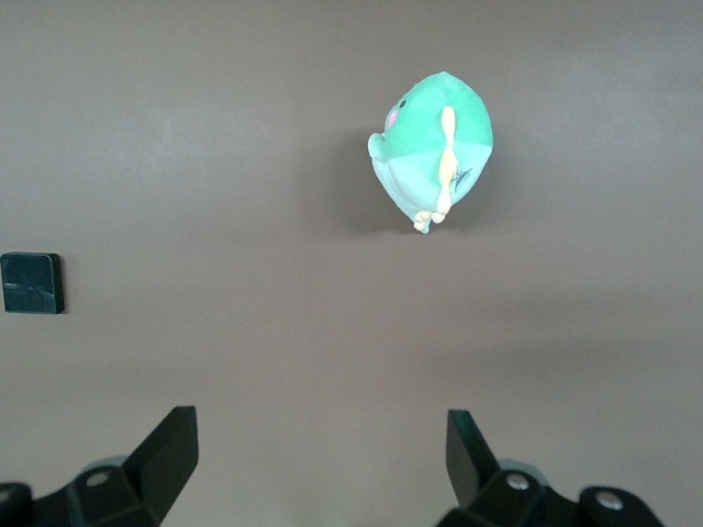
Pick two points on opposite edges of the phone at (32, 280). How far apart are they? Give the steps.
Actual size ≈ 8.5 cm
Edges: (32, 253), (32, 313)
Size in pixels = 313 - 253 = 60 px
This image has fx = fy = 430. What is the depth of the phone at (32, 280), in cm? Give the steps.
Depth = focal length × actual size / size in pixels = 430 × 8.5 / 60 = 60.9 cm
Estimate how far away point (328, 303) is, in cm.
59.0
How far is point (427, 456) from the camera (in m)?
0.622
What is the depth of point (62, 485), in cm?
64.4
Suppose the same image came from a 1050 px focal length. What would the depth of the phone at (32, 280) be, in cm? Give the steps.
Depth = focal length × actual size / size in pixels = 1050 × 8.5 / 60 = 148.8 cm
